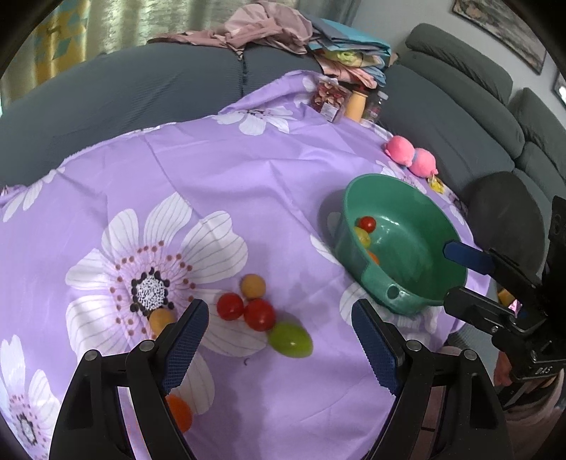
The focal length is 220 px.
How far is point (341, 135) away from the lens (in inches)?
20.70

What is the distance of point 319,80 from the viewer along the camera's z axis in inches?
20.09

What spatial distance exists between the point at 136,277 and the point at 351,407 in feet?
0.804

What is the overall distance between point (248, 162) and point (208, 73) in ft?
1.043

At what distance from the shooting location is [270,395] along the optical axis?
0.165 meters

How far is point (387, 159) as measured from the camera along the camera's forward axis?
0.545 m

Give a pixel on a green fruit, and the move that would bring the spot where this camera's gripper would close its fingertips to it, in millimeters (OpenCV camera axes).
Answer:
(290,340), offset (8, 53, 50)

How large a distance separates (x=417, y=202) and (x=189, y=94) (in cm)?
53.8

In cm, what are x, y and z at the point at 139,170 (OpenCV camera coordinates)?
(-22.8, -11.6, 28.2)

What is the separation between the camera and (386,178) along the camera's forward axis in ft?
0.955

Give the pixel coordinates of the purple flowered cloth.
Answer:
(269, 184)

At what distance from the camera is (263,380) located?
175 mm

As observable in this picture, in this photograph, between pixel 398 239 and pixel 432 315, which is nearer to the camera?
pixel 432 315

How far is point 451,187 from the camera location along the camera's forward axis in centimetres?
57.5

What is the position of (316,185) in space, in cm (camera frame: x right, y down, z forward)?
(5.8, -9.6, 35.5)

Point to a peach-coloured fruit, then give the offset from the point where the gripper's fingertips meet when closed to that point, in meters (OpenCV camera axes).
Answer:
(252,286), offset (-0.030, 0.009, 0.084)

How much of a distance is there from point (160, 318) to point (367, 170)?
1.423ft

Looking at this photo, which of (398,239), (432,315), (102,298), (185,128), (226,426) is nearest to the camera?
(226,426)

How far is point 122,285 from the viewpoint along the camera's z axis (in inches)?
6.85

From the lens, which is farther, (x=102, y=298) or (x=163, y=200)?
(x=163, y=200)
